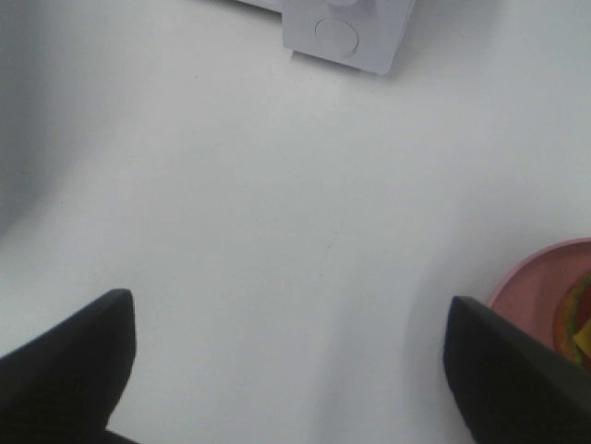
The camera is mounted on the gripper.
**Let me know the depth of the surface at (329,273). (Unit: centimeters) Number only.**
32.5

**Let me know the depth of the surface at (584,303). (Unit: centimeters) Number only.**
28.3

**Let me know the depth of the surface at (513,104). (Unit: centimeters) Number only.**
38.0

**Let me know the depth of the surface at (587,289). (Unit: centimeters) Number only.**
28.8

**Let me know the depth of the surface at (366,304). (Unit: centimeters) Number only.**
31.7

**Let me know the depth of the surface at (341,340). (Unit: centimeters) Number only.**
30.7

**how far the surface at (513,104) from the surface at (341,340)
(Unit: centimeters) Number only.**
23.8

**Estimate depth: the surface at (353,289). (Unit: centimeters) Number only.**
32.1

